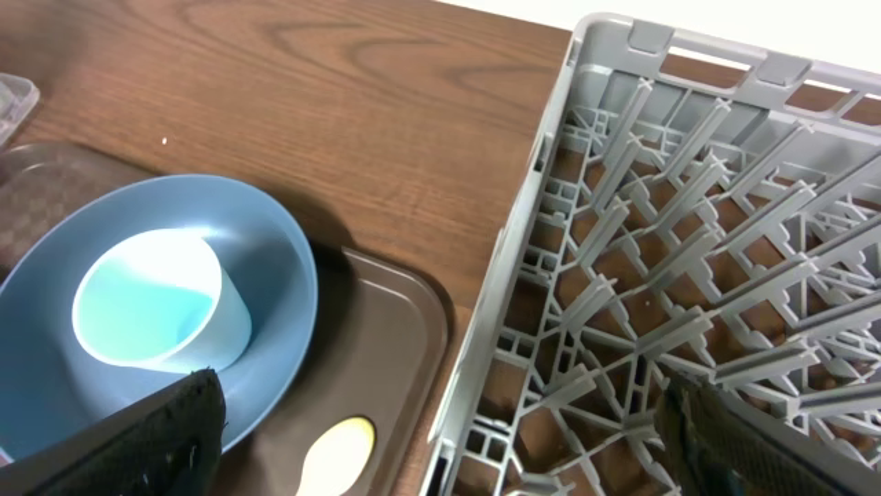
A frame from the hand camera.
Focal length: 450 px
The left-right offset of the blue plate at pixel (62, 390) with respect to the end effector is 24.1 cm left.
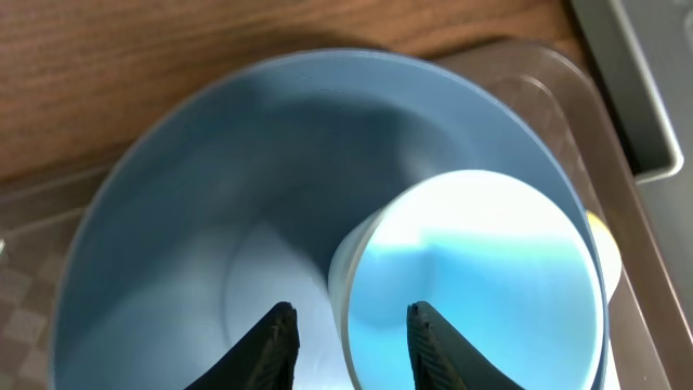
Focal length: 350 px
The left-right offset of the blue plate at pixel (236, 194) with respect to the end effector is 4.9 cm left.
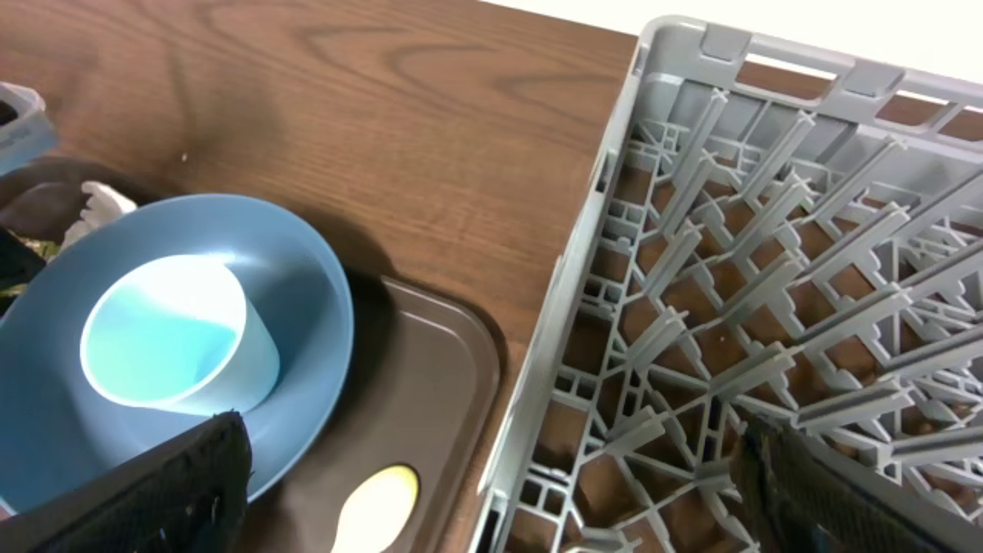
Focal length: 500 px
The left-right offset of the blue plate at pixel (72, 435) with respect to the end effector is 24.1 cm left.
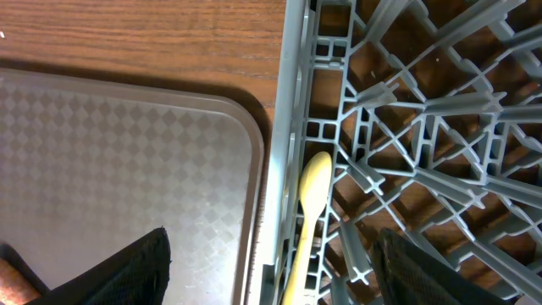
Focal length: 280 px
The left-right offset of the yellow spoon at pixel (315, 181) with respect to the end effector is 3.6 cm right.
